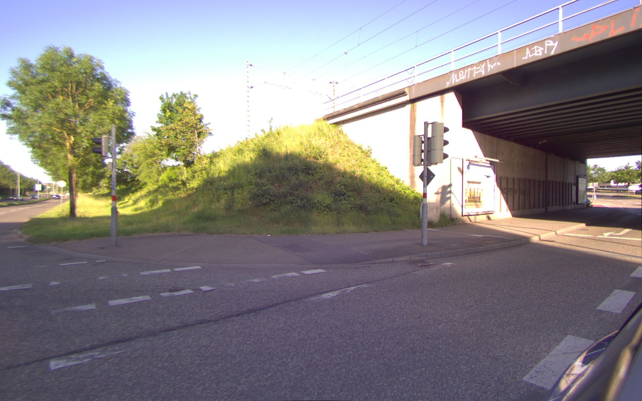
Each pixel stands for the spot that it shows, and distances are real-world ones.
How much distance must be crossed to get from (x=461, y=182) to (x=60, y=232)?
16.8 m

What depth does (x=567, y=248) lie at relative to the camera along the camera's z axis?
32.2 feet

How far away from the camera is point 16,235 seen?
12690 mm

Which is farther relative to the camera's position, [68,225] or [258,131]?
[258,131]

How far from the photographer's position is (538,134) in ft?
75.0

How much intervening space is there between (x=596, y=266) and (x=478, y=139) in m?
11.1

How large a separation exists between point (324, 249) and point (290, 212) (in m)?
4.91

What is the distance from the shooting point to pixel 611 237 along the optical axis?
12.2 metres

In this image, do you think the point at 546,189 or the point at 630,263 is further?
the point at 546,189

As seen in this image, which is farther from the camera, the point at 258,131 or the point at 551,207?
the point at 551,207

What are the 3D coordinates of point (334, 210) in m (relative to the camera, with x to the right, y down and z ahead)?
(0.71, 0.53, 13.63)

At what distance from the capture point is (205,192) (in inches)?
697

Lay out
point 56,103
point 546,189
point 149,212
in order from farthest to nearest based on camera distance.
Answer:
point 546,189, point 149,212, point 56,103

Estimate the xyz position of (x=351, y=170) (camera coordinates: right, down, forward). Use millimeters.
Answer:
(1847, -1360, 17717)

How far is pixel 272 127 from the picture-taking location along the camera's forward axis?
22.3m

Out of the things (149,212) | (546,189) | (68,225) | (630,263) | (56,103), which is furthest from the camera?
(546,189)

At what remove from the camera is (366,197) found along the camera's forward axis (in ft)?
50.3

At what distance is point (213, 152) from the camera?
2975 centimetres

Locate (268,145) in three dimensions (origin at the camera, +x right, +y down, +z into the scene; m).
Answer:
(-2.87, -2.93, 19.66)

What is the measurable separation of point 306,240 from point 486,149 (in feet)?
41.7

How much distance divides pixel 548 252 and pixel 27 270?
12.6 meters

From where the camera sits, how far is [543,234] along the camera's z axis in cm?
1252

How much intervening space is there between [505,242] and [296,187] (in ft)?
27.9
